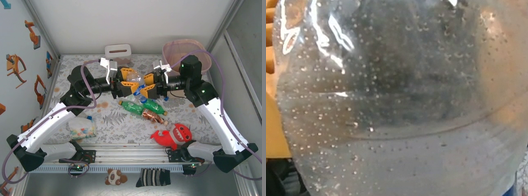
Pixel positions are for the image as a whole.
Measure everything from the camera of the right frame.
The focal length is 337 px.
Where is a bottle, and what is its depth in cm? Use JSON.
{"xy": [411, 105], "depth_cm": 5.5}
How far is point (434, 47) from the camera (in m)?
0.055
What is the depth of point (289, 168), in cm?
93.0
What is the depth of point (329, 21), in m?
0.054
